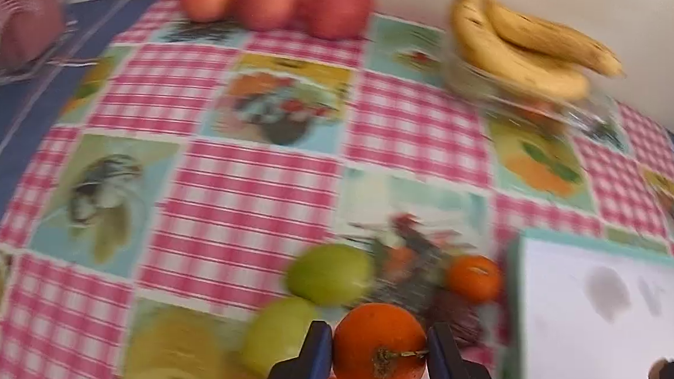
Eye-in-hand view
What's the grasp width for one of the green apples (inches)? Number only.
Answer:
1.8
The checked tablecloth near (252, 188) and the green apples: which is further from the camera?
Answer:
checked tablecloth
